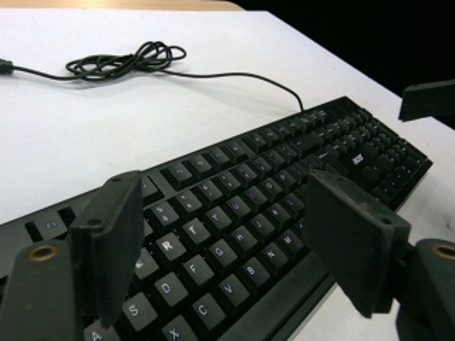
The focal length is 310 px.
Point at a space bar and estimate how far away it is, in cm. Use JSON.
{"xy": [259, 323], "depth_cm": 15.8}
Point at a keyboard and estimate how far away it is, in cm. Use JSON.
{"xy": [232, 282], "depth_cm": 16.8}
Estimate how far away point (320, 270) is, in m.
0.193
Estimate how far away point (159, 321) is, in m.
0.147
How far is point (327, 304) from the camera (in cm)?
19.7
